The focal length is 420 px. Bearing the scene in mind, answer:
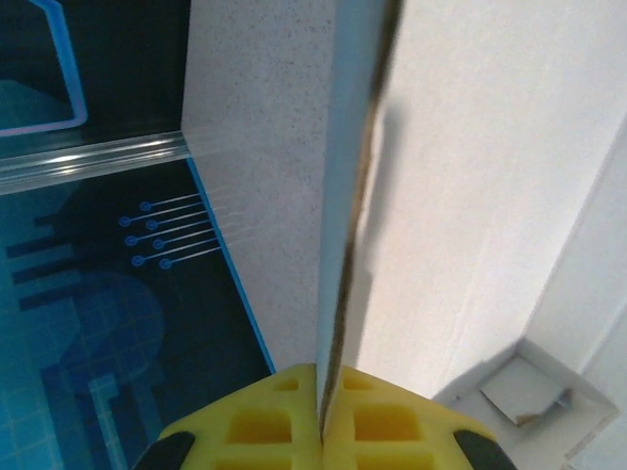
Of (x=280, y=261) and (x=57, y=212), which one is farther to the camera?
(x=57, y=212)

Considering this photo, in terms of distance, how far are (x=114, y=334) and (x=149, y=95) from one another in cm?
36.9

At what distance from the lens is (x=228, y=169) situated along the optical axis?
1.804 feet

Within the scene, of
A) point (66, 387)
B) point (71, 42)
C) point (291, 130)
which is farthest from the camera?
point (66, 387)

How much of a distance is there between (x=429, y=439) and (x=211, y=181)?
2.021 feet

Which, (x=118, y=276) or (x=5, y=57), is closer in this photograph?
(x=5, y=57)

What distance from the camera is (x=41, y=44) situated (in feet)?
1.629

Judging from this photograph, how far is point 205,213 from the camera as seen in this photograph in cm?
75.5

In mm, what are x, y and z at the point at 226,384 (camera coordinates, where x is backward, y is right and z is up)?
(-654, -136, -233)

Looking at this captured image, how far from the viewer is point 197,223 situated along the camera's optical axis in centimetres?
74.2

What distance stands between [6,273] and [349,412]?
2.330 feet

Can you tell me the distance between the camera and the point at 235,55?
42.7 cm

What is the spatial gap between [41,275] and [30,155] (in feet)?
0.631

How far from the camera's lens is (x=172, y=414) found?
0.613 metres

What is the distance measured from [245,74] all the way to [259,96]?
3.4cm

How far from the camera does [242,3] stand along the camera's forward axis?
1.239 ft

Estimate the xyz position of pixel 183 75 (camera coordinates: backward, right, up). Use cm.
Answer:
(-63.5, -19.8, 24.4)

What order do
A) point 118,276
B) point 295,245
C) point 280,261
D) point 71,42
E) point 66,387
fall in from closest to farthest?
point 295,245 → point 280,261 → point 71,42 → point 66,387 → point 118,276

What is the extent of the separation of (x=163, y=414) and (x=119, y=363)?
9.8cm

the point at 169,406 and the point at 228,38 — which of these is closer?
the point at 228,38

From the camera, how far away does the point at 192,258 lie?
0.714 meters

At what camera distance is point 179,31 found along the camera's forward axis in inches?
21.93

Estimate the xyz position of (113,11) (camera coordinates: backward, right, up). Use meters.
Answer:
(-0.493, -0.239, 0.267)
